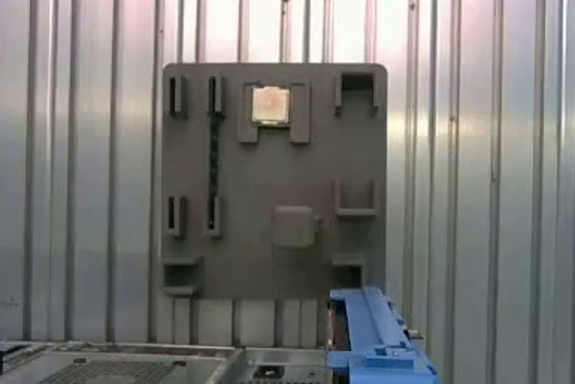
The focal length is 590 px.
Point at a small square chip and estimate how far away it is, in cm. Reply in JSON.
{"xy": [271, 103], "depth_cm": 53.5}
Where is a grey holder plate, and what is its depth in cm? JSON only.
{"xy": [254, 169], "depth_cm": 54.8}
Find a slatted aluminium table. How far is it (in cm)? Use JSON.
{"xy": [551, 148], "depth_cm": 55.3}
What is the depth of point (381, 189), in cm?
54.5
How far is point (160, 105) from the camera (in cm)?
55.8
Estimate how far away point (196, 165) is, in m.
0.548
